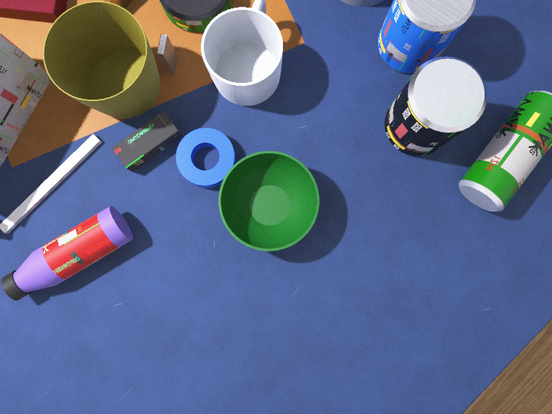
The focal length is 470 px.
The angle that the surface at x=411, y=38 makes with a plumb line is 0°.
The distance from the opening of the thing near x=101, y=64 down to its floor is 9.0 centimetres.
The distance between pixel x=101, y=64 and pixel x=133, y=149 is 11.9 centimetres.
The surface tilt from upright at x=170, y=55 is 0°.
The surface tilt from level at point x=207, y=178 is 0°.
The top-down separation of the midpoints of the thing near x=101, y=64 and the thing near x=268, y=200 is 22.3 centimetres.
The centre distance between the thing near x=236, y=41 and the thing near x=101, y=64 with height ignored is 14.4 centimetres.
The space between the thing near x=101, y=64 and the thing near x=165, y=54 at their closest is 0.4 centimetres.
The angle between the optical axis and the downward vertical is 6°.
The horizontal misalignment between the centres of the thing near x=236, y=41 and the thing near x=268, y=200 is 15.9 centimetres.
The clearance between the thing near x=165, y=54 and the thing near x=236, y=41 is 4.2 centimetres.
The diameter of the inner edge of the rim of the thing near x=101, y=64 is 10.1 centimetres.
